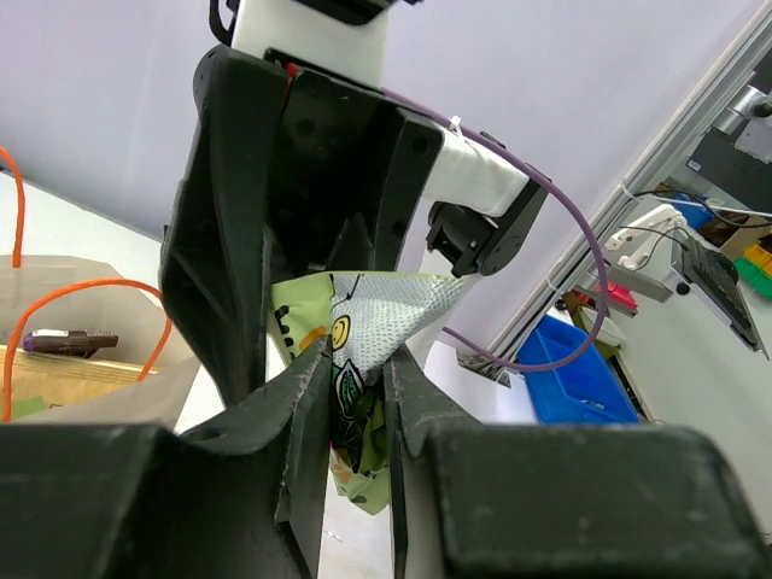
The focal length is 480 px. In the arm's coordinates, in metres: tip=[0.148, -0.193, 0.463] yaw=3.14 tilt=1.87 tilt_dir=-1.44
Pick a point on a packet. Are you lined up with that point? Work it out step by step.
Packet: at (362, 350)
Spot straight below the gripper: (359, 347)
Error right in the image ≈ -0.004 m
Error up in the image ≈ -0.020 m
Image right, in the arm's axes = (cos(yaw), sin(yaw)) = (cos(3.14), sin(3.14)) = (-1.000, 0.002)
Image up, in the arm's axes = (-sin(yaw), cos(yaw)) = (-0.002, -1.000)
Move = error right × image right + error up × image up = -0.004 × (-1.000, 0.002) + (-0.020) × (-0.002, -1.000) = (0.004, 0.020) m
New position = tip + move = (0.148, -0.193) + (0.004, 0.020) = (0.152, -0.173) m
Distance to move = √(0.004² + 0.020²) = 0.02040 m
Lined up (within 0.02 m)? 0.02040 ≥ 0.02, so no
